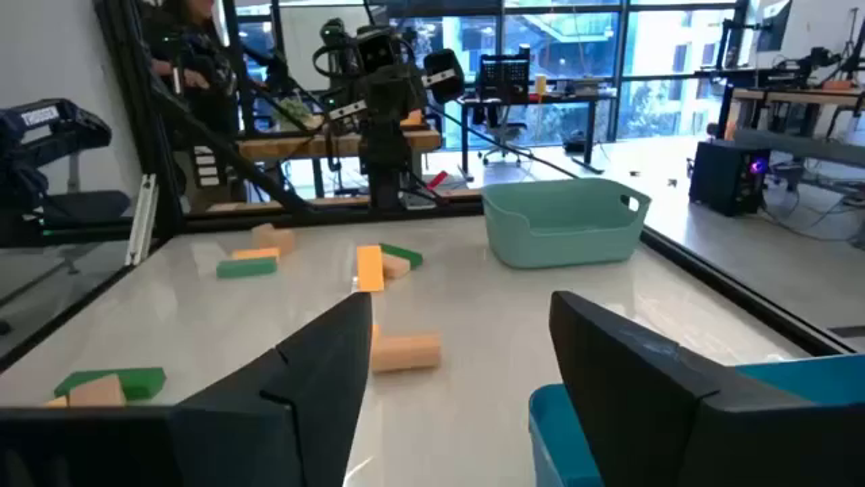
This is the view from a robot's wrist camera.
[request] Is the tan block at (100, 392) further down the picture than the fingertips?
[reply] yep
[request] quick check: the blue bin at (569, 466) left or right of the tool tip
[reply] right
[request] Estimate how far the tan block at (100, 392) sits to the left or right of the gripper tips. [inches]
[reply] left 9.9 in
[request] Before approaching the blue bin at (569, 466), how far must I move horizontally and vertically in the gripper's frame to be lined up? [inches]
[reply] right 3.0 in, down 6.6 in
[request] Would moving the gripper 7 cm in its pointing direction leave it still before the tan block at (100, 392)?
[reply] yep
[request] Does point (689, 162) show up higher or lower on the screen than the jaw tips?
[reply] higher
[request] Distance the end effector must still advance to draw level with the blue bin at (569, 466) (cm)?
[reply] roughly 10.5 cm
